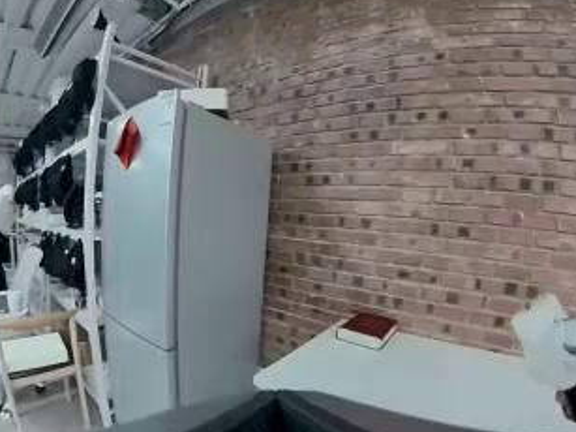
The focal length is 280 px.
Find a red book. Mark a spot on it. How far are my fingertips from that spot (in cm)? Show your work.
Where the fingertips would meet: pixel (294, 384), depth ~ 11.0 cm
Red book: pixel (368, 331), depth ~ 91.4 cm
Ahead = object depth - fingertip depth = 91.4 - 11.0 = 80.4 cm
Right of the fingertips ~ 31.0 cm
Down from the fingertips ~ 21.0 cm
Distance = sqrt(ahead**2 + right**2 + down**2) = sqrt(80.4**2 + 31.0**2 + 21.0**2) = 88.7 cm
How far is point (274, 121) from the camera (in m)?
1.309
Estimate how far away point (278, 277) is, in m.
1.345
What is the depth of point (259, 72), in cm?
134.6
